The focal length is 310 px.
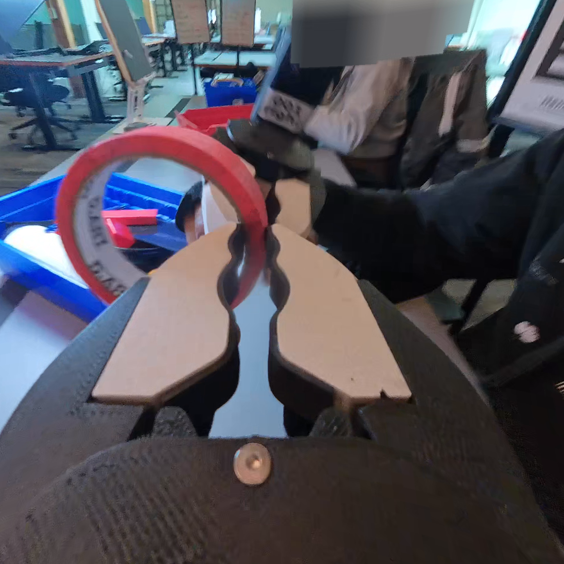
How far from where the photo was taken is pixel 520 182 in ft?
1.151

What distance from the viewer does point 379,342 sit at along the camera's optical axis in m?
0.079

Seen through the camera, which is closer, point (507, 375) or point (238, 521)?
point (238, 521)

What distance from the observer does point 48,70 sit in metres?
2.432

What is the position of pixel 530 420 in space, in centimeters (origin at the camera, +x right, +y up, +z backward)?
(21.5, -11.8, -30.9)

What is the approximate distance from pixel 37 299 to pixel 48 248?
8.2 cm

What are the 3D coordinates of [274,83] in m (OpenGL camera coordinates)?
(-0.006, 0.145, -0.215)

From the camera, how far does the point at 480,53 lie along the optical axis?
0.865m

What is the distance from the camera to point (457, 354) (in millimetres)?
400

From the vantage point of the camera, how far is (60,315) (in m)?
0.397

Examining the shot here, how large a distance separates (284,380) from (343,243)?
35.8 cm

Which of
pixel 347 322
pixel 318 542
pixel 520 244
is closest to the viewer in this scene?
pixel 318 542

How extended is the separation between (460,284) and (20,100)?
3.798 metres

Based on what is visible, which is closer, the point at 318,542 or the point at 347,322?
the point at 318,542

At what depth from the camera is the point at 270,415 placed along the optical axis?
0.328 m

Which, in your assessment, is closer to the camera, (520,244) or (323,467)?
(323,467)

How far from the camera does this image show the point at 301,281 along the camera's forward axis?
0.095 meters

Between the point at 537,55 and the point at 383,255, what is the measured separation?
0.518 meters

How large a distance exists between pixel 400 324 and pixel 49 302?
480 mm

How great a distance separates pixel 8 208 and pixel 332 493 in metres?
0.580

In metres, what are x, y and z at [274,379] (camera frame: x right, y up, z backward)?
(-0.002, -0.022, -0.077)

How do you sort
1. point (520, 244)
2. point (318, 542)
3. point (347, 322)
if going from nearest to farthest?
1. point (318, 542)
2. point (347, 322)
3. point (520, 244)

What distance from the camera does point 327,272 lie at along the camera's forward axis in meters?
0.100
